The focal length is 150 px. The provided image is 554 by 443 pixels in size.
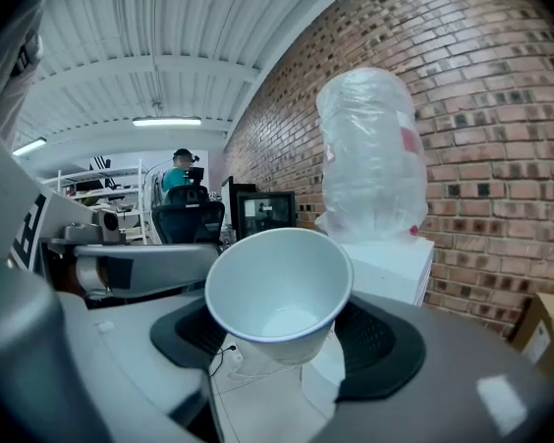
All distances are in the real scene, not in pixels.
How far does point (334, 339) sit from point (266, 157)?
147.9cm

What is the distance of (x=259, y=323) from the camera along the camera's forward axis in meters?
0.092

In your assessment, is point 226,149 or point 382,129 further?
point 226,149

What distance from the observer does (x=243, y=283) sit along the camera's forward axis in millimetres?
89

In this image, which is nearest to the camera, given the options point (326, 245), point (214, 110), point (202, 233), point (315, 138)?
point (326, 245)

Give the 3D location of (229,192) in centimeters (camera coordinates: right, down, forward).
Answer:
(-40.0, -24.6, 120.6)

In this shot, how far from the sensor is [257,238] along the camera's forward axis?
0.093 m

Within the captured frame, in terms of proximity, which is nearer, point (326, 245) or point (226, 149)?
point (326, 245)

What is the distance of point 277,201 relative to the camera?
0.908 metres

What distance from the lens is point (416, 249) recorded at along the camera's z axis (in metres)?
0.237

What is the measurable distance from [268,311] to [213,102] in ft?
10.417

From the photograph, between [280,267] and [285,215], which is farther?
[285,215]

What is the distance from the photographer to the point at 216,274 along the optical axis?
0.244ft

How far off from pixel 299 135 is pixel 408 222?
0.941 metres

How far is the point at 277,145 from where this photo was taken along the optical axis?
3.994 ft

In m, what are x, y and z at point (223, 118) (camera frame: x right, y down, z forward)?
(-1.148, -2.166, 2.673)

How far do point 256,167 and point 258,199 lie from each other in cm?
88.2

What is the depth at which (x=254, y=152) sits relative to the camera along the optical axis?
1671mm

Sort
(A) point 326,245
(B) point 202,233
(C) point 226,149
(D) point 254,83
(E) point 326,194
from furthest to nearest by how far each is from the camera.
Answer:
(C) point 226,149
(D) point 254,83
(B) point 202,233
(E) point 326,194
(A) point 326,245

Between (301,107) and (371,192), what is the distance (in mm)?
971

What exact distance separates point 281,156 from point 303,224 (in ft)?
1.970

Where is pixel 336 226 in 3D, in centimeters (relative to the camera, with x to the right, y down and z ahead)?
(15.7, 1.3, 37.6)

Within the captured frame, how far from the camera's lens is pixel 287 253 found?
9.6cm
